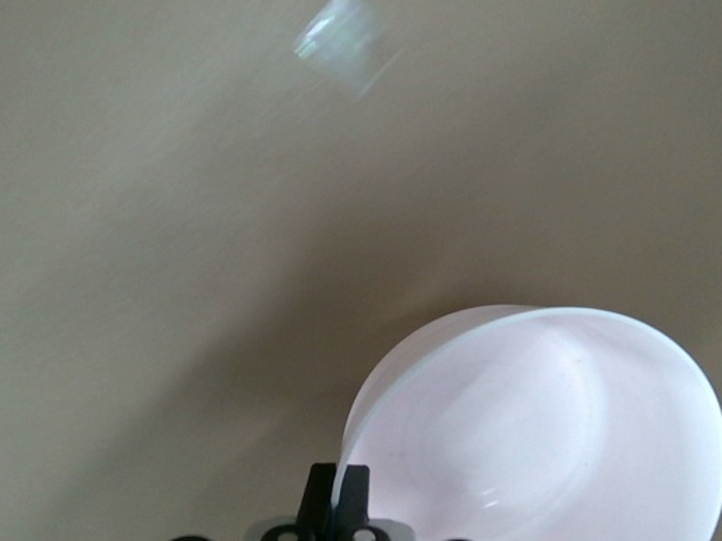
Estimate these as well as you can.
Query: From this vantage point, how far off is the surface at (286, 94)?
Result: Somewhere near 18.4 centimeters.
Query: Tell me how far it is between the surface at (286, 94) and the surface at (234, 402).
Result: I get 11.4 centimeters.
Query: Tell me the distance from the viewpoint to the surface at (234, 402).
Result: Approximately 20.5 centimeters.
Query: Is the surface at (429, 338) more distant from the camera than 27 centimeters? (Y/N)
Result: N.
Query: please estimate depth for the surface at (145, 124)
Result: It's 18.0 centimeters away.
